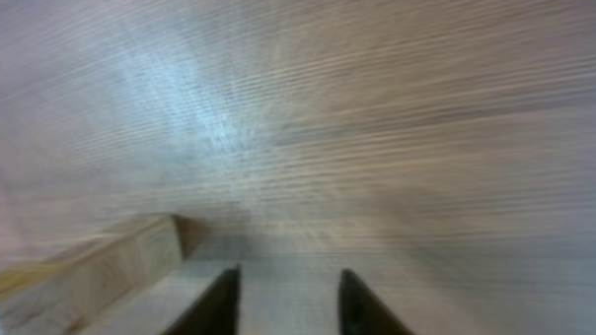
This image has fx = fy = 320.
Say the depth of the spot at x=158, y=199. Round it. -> 16 cm
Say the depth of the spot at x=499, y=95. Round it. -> 11 cm
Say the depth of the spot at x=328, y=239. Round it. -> 14 cm
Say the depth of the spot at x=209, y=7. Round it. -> 13 cm
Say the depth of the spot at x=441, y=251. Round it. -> 12 cm
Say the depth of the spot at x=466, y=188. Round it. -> 12 cm
